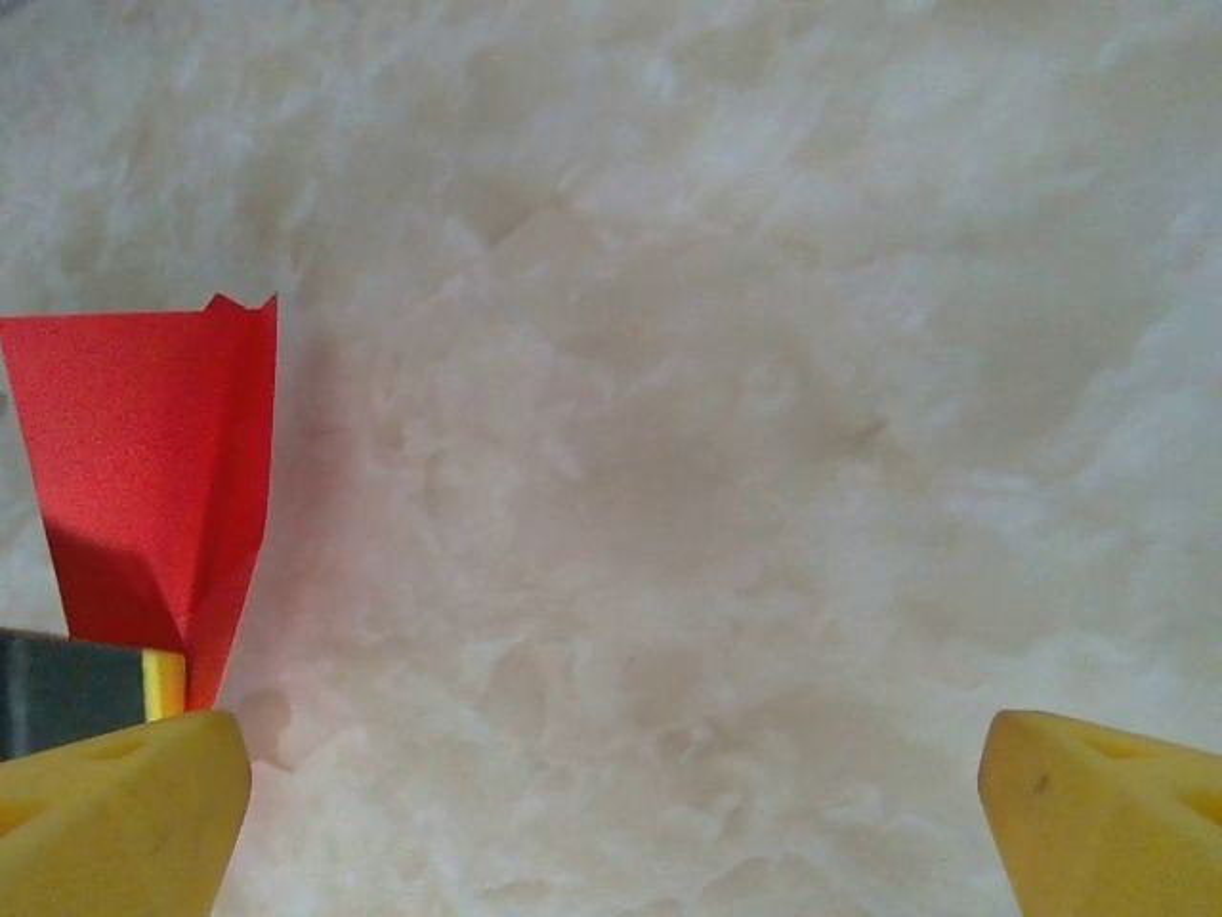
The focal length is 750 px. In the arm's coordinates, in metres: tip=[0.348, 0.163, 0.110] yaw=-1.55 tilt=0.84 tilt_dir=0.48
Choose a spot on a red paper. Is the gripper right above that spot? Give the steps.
Red paper: pixel (142, 405)
Going straight down, the gripper lands at: (800, 718)
Error right in the image ≈ -0.179 m
Error up in the image ≈ 0.089 m
Image right, in the arm's axes = (cos(yaw), sin(yaw)) = (cos(-1.55), sin(-1.55)) = (0.021, -1.000)
Image up, in the arm's axes = (-sin(yaw), cos(yaw)) = (1.000, 0.021)
Move = error right × image right + error up × image up = -0.179 × (0.021, -1.000) + 0.089 × (1.000, 0.021) = (0.085, 0.181) m
Goal = tip + move = (0.348, 0.163) + (0.085, 0.181) = (0.433, 0.344) m
Length of the move = √(0.085² + 0.181²) = 0.200 m
Lined up (within 0.02 m)? 0.200 ≥ 0.02, so no
